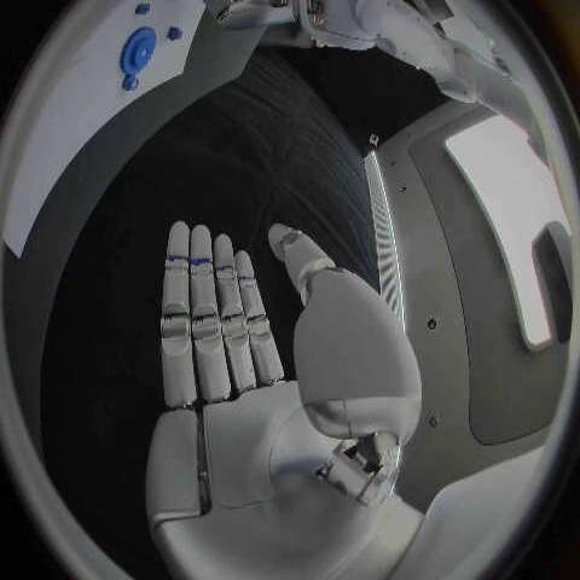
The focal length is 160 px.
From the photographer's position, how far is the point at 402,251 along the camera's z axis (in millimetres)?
1531

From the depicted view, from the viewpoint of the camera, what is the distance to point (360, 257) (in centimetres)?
127.2

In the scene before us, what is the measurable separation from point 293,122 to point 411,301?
176.7cm

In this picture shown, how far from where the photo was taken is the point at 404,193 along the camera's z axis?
5.288 feet

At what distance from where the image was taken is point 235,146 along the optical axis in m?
0.755

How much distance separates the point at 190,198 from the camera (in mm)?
572

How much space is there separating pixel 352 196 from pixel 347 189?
3.17 inches

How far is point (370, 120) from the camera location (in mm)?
1871

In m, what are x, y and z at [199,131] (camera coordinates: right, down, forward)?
(-0.453, -0.679, 0.636)

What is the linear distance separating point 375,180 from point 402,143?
71.3cm

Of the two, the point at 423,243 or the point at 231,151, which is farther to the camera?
the point at 423,243

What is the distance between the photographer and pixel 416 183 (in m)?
1.454

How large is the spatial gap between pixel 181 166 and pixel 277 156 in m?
0.616

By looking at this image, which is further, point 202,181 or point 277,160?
point 277,160

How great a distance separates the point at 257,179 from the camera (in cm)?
80.7

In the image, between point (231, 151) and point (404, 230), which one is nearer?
point (231, 151)

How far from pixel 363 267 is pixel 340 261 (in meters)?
0.332

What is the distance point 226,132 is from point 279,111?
0.689 metres

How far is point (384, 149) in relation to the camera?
79.12 inches

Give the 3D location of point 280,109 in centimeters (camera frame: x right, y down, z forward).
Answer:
(-3.9, -129.8, 111.2)

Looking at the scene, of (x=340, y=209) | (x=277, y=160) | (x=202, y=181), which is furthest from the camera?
(x=340, y=209)

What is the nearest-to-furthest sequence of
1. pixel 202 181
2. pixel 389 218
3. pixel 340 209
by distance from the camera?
pixel 202 181
pixel 340 209
pixel 389 218

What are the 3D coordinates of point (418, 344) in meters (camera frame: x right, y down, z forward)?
(1.237, 0.403, 1.179)
